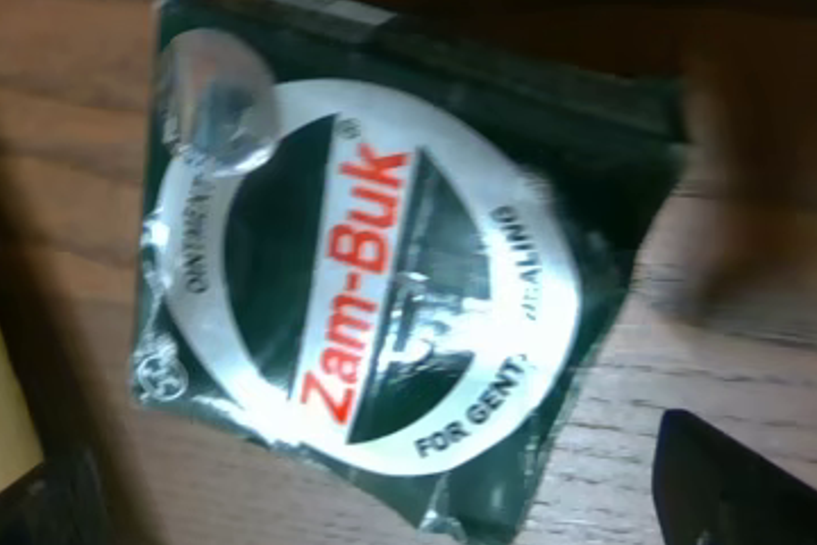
In the gripper's camera frame, the direction toward the packet seen at (409, 180) is up.
